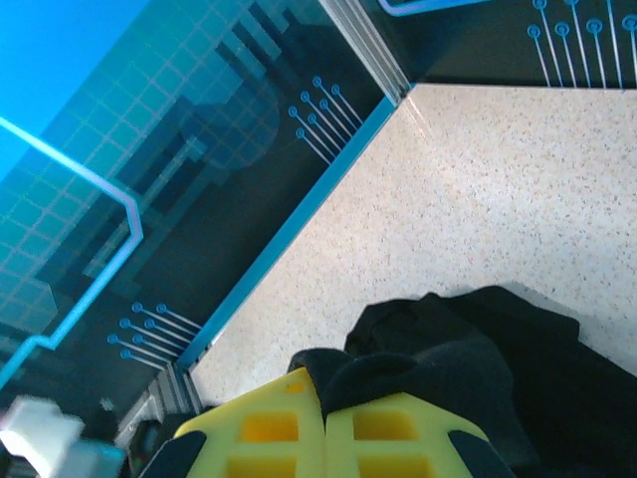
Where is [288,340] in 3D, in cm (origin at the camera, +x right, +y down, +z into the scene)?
(-4.9, 15.0, 60.3)

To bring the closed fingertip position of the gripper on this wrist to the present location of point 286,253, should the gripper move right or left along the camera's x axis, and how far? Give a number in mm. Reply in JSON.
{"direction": "left", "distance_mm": 64}

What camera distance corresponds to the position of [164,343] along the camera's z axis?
76.7 cm

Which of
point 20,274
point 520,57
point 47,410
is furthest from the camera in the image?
point 20,274

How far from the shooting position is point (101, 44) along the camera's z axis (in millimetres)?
556

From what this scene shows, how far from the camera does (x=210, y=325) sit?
0.78m

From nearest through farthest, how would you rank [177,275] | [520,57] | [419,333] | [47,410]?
[47,410], [419,333], [520,57], [177,275]

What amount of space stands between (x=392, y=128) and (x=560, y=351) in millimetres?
491

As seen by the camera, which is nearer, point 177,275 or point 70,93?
point 70,93

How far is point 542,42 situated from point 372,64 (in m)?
0.33

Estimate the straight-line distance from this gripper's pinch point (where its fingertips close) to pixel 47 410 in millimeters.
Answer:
145

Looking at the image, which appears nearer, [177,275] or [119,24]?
[119,24]

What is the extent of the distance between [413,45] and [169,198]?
504 mm

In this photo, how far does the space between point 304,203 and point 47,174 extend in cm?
43.3

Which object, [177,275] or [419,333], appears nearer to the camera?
[419,333]

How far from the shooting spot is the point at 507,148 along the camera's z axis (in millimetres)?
530

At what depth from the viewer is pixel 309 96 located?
2.414 ft

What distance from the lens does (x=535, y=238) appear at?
1.437 feet

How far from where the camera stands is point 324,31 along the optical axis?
0.71 metres

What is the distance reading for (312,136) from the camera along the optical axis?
76.9cm

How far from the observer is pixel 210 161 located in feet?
2.26

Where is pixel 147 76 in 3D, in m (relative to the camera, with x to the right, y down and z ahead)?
(-0.266, -0.258, 0.598)

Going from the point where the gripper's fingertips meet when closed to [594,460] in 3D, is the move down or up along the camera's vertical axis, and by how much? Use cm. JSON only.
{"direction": "down", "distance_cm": 12.4}

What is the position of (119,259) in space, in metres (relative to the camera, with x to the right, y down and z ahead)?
(-0.346, 0.028, 0.670)

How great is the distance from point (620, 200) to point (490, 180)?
151 mm

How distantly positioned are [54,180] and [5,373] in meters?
0.34

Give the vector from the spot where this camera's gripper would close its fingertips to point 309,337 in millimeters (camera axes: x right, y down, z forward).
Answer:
(-18, 105, 486)
